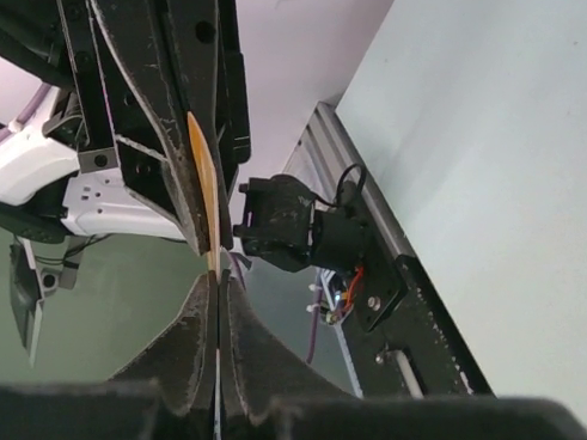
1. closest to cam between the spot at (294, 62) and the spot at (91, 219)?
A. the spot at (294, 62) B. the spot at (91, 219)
B.
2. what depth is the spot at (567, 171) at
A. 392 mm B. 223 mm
A.
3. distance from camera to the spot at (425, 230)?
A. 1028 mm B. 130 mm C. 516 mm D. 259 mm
C.
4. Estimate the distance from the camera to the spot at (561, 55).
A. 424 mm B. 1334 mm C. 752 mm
A.
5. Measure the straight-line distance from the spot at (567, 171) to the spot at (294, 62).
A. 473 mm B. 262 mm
A.
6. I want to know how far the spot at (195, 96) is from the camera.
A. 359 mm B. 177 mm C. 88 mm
B.
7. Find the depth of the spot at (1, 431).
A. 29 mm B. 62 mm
A.
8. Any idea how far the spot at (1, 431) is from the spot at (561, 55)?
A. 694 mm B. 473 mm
B.
